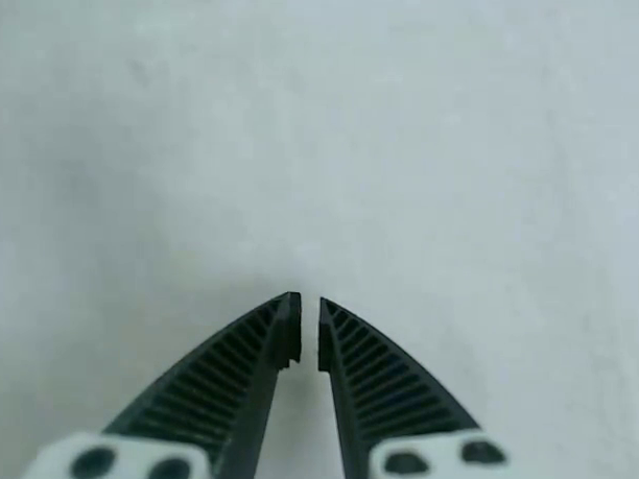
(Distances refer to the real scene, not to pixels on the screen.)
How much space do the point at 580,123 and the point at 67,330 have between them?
0.587ft

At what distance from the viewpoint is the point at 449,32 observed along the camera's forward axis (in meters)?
0.16

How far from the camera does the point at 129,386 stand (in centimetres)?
15.1

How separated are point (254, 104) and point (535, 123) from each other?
0.304 feet

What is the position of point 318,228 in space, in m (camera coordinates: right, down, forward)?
(0.000, -0.004, 0.153)

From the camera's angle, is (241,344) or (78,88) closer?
(241,344)

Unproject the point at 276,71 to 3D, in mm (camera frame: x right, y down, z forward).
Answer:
(-15, -57, 160)

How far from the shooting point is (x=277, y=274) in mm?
152

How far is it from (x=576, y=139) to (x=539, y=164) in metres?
0.01

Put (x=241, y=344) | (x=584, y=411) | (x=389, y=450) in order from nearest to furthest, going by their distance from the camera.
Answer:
(x=389, y=450)
(x=241, y=344)
(x=584, y=411)

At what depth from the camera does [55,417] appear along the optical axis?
0.499 feet

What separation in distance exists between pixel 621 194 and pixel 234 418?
13.6cm

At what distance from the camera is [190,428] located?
85 millimetres

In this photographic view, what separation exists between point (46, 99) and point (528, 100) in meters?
0.16

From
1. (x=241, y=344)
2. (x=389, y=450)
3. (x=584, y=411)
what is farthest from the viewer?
(x=584, y=411)

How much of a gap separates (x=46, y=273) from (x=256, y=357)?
0.306 feet

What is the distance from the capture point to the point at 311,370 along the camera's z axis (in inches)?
5.81

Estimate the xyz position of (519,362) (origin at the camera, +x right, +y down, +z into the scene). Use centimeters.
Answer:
(6.2, 3.8, 14.5)

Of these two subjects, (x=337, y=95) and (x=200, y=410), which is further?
(x=337, y=95)

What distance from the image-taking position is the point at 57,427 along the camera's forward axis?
0.15m

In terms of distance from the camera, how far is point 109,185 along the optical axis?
0.16m

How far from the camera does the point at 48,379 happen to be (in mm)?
154

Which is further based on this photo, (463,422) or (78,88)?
(78,88)
